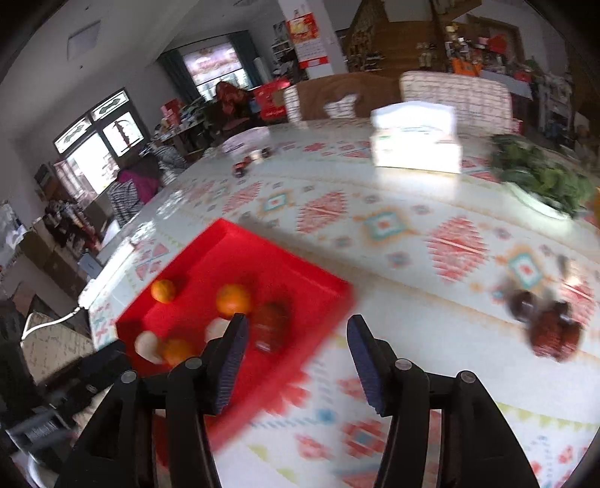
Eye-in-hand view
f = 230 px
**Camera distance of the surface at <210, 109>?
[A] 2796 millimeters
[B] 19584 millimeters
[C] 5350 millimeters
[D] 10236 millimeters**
[A]

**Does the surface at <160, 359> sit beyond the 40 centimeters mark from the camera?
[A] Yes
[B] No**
[B]

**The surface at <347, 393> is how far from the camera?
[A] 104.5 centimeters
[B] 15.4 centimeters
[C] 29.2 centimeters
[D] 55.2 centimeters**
[B]

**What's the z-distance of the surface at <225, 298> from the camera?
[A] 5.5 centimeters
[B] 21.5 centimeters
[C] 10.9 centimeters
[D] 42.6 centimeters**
[B]

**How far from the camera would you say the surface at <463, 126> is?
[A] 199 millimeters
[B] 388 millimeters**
[B]

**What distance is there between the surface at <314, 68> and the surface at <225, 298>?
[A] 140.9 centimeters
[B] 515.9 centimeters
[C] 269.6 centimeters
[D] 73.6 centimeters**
[C]

